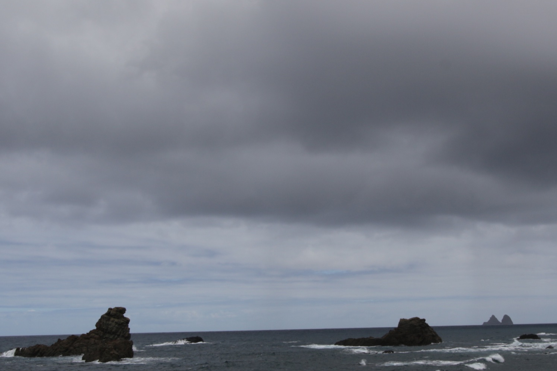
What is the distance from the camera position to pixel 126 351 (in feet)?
243

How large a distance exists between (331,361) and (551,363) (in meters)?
23.2

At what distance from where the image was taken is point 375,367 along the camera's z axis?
51.7 m

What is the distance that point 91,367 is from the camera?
63.3 meters

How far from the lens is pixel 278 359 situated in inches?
2755

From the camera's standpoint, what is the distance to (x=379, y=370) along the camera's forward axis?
49.1 metres

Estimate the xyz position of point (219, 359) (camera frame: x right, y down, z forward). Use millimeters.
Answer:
(-7491, 22192, 71787)

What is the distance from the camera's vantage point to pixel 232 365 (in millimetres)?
60052

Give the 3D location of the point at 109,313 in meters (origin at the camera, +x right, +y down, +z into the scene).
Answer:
(-22.98, 17.68, 78.13)

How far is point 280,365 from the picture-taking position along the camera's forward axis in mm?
58520

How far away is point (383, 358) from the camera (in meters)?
64.3

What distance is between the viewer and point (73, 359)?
75.8m

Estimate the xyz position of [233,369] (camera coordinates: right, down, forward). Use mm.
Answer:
(-4309, 18014, 55105)
